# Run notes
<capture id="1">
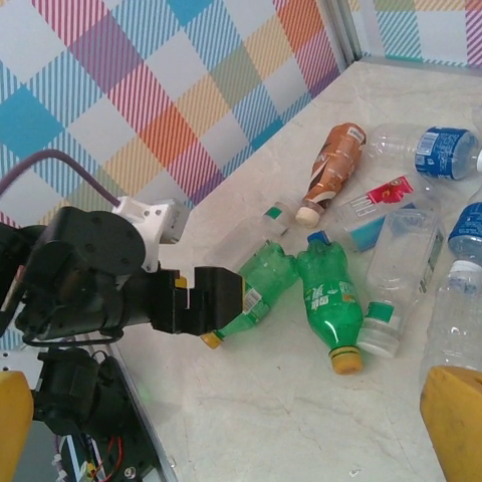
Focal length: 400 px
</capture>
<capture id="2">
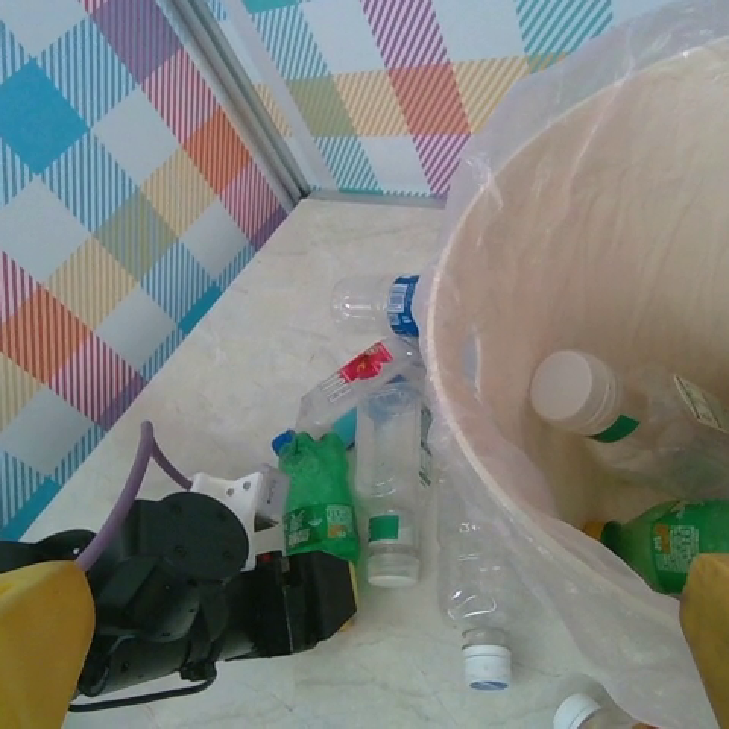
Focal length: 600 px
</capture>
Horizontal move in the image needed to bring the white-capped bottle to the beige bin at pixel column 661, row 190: right.
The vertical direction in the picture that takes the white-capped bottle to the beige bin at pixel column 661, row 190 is up.
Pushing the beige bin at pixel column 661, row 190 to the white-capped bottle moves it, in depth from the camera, farther
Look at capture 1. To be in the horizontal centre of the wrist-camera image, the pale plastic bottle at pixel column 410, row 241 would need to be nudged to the left.
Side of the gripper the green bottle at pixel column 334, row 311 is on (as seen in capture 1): right
